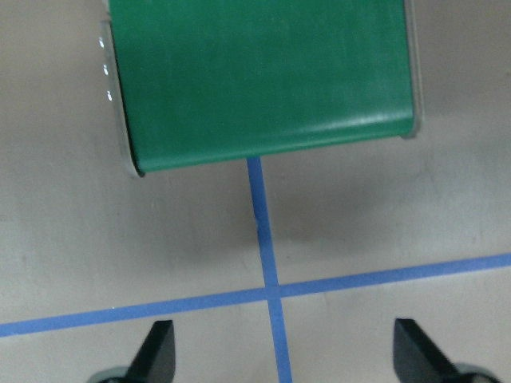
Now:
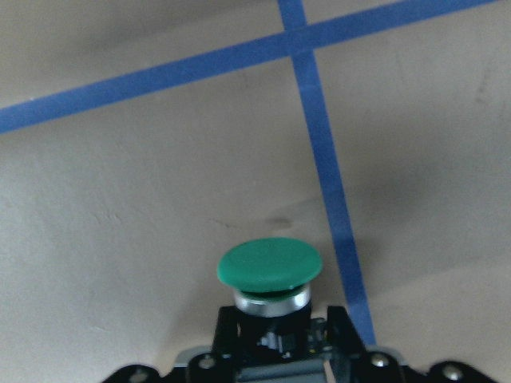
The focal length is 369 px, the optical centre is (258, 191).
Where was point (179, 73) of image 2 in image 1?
[202, 300]
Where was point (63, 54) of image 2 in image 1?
[136, 283]
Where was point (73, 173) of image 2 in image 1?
[129, 350]
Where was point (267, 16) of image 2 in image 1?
[257, 275]
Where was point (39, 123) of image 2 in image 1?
[114, 319]
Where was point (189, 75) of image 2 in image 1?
[208, 302]
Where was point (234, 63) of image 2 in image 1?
[235, 298]
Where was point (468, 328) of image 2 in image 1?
out of view
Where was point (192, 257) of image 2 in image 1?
out of view
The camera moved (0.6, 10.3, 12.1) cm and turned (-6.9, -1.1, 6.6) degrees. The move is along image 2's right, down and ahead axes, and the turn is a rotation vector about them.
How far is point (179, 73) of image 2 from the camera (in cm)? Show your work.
In image 1: (202, 300)
Lens distortion: small
With the camera's turn undone = (202, 300) rotated by (6.9, 1.1, -6.6) degrees = (221, 258)
Disparity in y = 258 − 73 = 185 px
Pixels from centre = 258 − 191 = 67 px
Depth = (focal length × move down − pixels from centre × move ahead) / disparity = (369 × 10.3 − 67 × 12.1) / 185 = (3800.7 − 810.7) / 185 = 2990 / 185 = 16.2 cm
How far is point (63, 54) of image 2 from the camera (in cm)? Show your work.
In image 1: (136, 283)
Lens distortion: small
With the camera's turn undone = (136, 283) rotated by (6.9, 1.1, -6.6) degrees = (155, 249)
Disparity in y = 249 − 54 = 195 px
Pixels from centre = 249 − 191 = 58 px
Depth = (focal length × move down − pixels from centre × move ahead) / disparity = (369 × 10.3 − 58 × 12.1) / 195 = (3800.7 − 701.8) / 195 = 3098.9 / 195 = 15.9 cm
